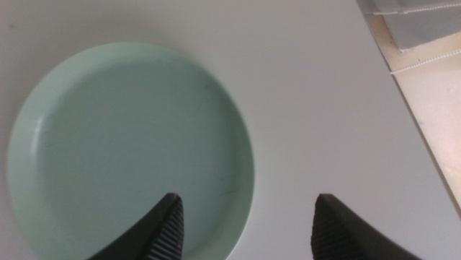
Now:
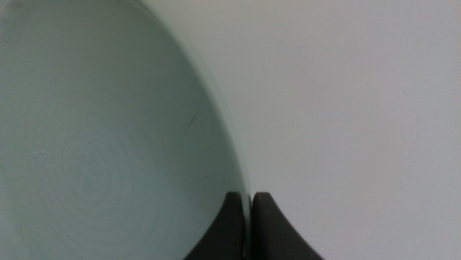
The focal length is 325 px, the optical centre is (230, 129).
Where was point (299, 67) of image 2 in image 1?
[206, 33]
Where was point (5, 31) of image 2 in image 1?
out of view
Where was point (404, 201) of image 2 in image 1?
[280, 109]
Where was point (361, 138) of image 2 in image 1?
[249, 73]
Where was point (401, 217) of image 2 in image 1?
[280, 120]
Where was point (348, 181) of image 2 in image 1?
[246, 103]
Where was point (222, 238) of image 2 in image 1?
on the gripper
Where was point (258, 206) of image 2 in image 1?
on the gripper
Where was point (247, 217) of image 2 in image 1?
on the gripper
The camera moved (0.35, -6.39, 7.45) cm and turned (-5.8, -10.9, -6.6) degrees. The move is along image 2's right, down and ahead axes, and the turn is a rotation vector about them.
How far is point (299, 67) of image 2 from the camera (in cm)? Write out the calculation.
In image 1: (206, 33)
Lens distortion: small
With the camera's turn undone = (206, 33) rotated by (5.8, 10.9, 6.6) degrees = (282, -3)
Disparity in y = -3 − 67 = -70 px
Pixels from centre = -3 − 129 = -132 px
Depth = (focal length × move down − pixels from centre × move ahead) ÷ disparity = (325 × (-6.39) − (-132) × 7.45) ÷ (-70) = (-2076.75 − (-983.4)) ÷ (-70) = -1093.35 ÷ (-70) = 15.6 cm
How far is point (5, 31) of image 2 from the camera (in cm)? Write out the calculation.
In image 1: out of view, so can't triangulate
Depth ≈ 17.2 cm
